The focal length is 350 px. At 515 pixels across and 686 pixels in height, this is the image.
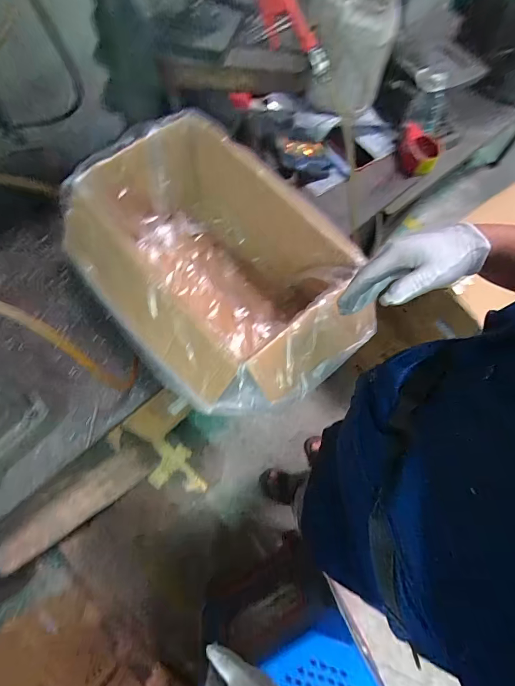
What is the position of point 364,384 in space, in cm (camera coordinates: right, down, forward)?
(12.8, 5.0, 42.0)

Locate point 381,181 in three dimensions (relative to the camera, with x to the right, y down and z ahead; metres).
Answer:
(0.331, -0.431, 0.931)

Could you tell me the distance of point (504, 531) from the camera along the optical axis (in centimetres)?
22.2

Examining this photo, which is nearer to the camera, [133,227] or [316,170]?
[133,227]

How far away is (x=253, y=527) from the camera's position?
3.890 feet

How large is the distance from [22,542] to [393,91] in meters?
1.762

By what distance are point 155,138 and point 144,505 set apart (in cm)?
99.3

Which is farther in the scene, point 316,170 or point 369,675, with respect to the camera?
point 316,170

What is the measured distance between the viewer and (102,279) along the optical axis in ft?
2.077

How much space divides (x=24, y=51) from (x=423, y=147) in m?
0.927

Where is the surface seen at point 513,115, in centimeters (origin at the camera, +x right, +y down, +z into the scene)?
(95.0, -84.3, 130.0)

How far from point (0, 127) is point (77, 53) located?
0.337 meters

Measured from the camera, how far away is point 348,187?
3.025ft

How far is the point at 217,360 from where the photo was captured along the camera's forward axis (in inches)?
20.10

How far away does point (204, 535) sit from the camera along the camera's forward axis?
1147 mm

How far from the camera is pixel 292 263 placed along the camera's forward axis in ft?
2.600

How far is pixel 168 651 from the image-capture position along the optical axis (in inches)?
42.27

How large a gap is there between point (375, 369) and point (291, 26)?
2.086 feet

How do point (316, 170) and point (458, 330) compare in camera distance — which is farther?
point (458, 330)

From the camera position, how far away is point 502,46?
129.5 cm

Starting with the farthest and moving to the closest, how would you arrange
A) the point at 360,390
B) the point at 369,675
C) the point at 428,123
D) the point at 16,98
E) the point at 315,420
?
the point at 315,420 > the point at 428,123 > the point at 16,98 > the point at 369,675 > the point at 360,390

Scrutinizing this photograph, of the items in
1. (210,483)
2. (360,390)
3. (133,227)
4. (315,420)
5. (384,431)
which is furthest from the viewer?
(315,420)

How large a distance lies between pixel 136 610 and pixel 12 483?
31.01 inches
